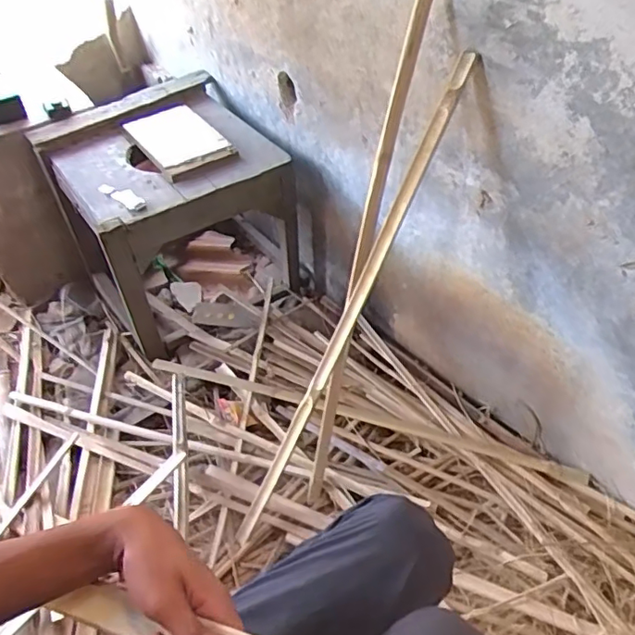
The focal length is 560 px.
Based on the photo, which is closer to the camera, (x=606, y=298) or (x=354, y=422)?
(x=606, y=298)

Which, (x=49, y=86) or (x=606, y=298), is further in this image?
(x=49, y=86)

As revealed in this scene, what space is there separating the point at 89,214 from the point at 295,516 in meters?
0.67

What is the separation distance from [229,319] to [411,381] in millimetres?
447

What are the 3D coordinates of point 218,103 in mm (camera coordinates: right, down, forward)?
(-223, -484, 1267)

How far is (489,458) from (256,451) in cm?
43.2

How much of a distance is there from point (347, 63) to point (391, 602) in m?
0.82

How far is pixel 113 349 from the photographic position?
1.24 m

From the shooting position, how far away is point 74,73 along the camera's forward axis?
1417 millimetres

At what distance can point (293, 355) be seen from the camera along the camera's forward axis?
1239mm

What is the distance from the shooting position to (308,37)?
1005 millimetres

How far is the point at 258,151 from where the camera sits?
1.19 m

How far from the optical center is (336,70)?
3.225 feet

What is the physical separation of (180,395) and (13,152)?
0.60m

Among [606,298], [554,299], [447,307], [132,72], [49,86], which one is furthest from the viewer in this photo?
[132,72]

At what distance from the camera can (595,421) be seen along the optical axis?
909 millimetres

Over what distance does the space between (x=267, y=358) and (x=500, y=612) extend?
2.173 ft

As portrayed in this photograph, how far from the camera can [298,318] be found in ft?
4.35

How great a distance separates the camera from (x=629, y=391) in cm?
82.0

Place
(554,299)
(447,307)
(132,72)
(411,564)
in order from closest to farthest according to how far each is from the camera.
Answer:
1. (411,564)
2. (554,299)
3. (447,307)
4. (132,72)

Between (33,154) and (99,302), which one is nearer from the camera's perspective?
(33,154)

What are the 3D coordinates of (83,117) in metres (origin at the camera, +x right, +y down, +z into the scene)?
(-0.480, -0.411, 1.150)

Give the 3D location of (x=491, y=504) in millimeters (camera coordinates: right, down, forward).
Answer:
(309, 334, 999)
